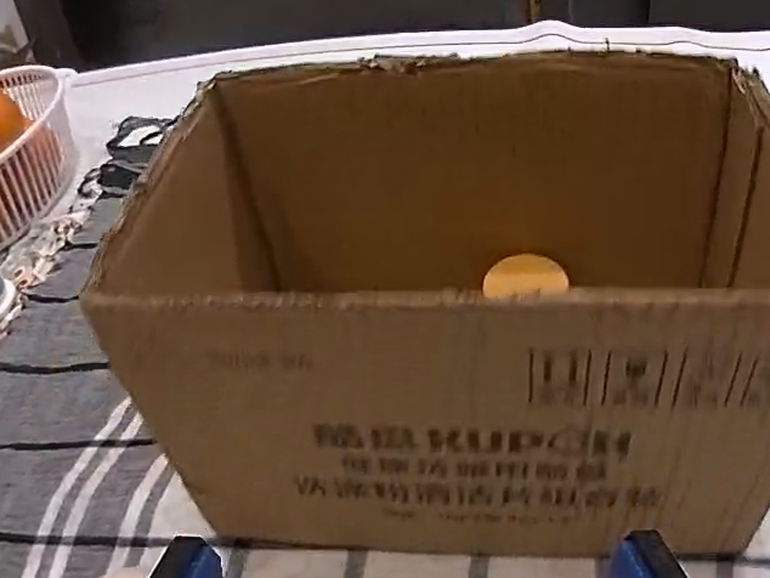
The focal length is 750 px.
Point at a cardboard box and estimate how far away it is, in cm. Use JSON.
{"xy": [475, 403], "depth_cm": 22.3}
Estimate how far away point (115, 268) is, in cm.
23.3
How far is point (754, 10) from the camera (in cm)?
65.7
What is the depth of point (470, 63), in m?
0.292
